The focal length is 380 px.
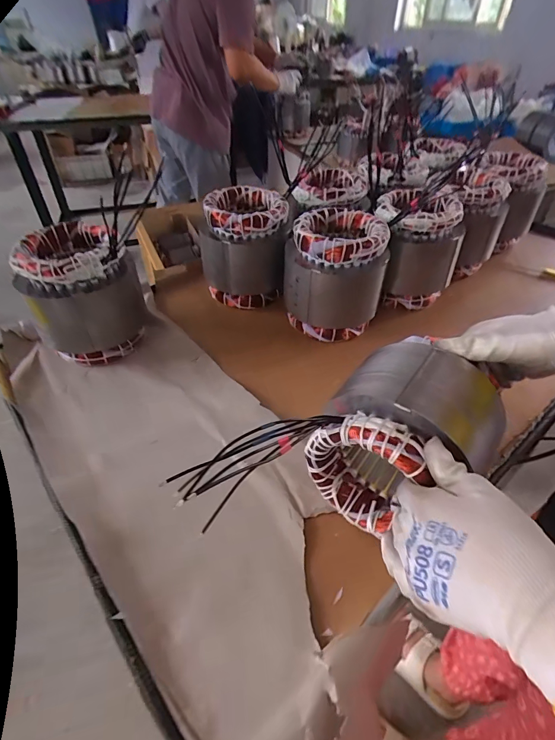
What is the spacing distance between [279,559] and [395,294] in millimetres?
465

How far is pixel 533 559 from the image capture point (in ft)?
0.69

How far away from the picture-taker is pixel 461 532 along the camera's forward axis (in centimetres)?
23.3

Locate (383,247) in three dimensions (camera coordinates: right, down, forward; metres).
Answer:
(0.147, -0.170, 0.540)

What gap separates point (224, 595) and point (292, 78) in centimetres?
233.8

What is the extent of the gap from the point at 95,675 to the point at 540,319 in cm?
126.9

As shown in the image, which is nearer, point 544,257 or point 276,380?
point 276,380

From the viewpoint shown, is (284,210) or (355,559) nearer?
(355,559)

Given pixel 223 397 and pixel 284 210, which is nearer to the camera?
pixel 223 397

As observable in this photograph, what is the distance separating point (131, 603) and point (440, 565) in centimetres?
25.4

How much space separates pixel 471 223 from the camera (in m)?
0.69

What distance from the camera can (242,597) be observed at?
338 mm

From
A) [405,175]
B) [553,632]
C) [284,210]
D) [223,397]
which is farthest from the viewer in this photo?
[405,175]

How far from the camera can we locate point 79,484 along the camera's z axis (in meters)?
0.41

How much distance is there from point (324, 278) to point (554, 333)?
0.28 m

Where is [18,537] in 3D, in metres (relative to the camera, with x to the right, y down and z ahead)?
(-0.821, 0.532, 1.202)

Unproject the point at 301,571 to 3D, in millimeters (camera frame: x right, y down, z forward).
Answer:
(22, 187, 353)

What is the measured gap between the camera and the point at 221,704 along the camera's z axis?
278 mm

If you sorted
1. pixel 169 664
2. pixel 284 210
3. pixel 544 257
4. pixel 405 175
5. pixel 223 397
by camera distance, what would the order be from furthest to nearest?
pixel 544 257 > pixel 405 175 > pixel 284 210 > pixel 223 397 > pixel 169 664

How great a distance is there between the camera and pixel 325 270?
53.4 centimetres

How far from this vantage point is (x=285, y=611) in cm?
32.8

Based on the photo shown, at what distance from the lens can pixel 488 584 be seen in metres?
0.22

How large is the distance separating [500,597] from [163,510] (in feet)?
0.99
